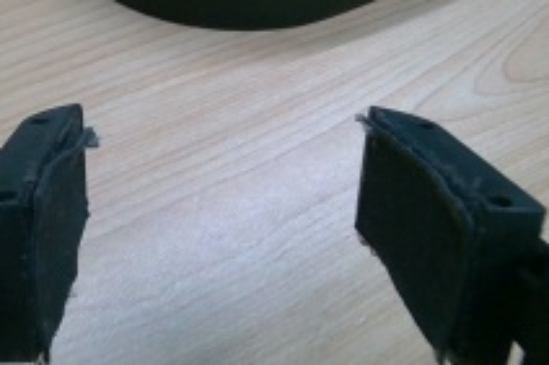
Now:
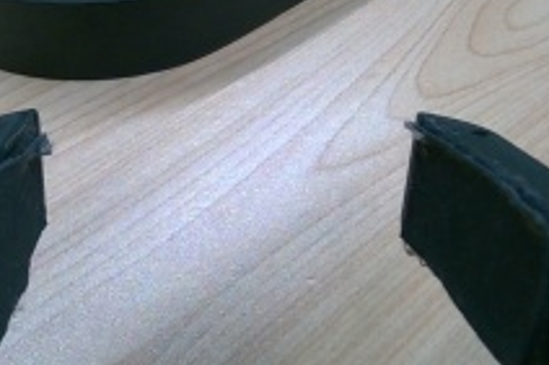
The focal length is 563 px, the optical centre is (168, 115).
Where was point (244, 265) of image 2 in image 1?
[337, 187]
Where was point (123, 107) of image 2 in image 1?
[240, 53]
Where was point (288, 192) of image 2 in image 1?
hidden
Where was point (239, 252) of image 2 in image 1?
[333, 176]
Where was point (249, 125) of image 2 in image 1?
[349, 82]
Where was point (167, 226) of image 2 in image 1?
[273, 148]
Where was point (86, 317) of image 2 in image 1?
[203, 204]
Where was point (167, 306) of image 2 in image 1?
[270, 207]
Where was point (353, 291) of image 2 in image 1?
hidden
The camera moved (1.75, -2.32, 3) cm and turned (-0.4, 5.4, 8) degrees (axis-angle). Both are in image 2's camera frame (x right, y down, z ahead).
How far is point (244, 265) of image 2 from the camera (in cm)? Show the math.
Same point in image 1: (337, 187)
Lens distortion: small
With the camera's turn undone = (337, 187) rotated by (0.4, -5.4, -8) degrees = (288, 161)
Shift in y = 161 - 265 = -104 px
Pixels from centre = 161 - 115 = 46 px
Depth = (focal length × move down - pixels from centre × move ahead) / shift = (563 × (-2.32) - 46 × 3) / (-104) = (-1306.16 - 138) / (-104) = -1444.16 / (-104) = 13.9 cm
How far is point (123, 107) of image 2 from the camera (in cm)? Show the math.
Same point in image 1: (240, 53)
Lens distortion: small
With the camera's turn undone = (240, 53) rotated by (0.4, -5.4, -8) degrees = (177, 44)
Shift in y = 44 - 107 = -63 px
Pixels from centre = 44 - 115 = -71 px
Depth = (focal length × move down - pixels from centre × move ahead) / shift = (563 × (-2.32) - (-71) × 3) / (-63) = (-1306.16 - (-213)) / (-63) = -1093.16 / (-63) = 17.4 cm
